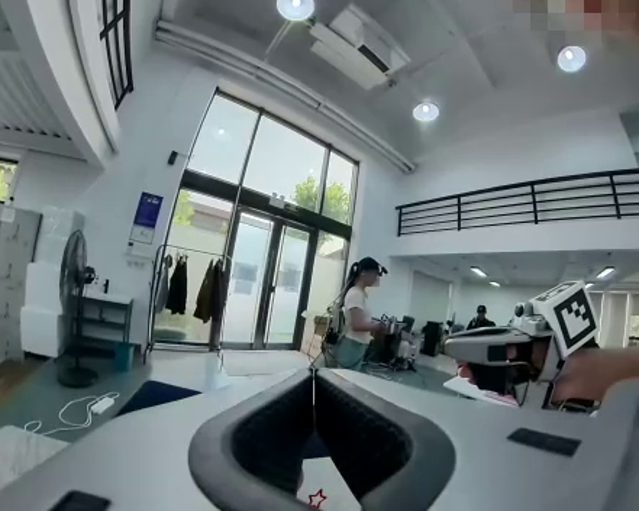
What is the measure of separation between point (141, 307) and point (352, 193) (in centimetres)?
575.3

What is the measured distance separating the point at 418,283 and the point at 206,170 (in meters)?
7.119

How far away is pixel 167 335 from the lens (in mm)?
3370

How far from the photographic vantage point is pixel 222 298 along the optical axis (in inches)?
145.49

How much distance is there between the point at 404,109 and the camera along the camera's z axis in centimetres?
565.6

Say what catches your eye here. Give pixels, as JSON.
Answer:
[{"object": "star", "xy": [316, 498]}]

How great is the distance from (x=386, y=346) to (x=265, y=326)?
10.045 feet

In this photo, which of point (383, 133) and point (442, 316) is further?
point (442, 316)

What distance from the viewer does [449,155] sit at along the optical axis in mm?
5714

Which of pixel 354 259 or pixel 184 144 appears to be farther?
pixel 354 259

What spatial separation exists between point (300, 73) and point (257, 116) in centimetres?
161.1

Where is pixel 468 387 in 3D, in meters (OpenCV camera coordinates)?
(1.297, 1.125, 1.497)

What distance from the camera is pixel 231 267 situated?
4.086 meters

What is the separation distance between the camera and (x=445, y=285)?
27.137 feet

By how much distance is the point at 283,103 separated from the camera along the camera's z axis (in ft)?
15.046

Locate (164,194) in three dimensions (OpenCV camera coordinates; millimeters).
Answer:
(-2569, -1040, 3140)

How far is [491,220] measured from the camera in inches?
183.08

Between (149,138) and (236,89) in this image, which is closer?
(149,138)
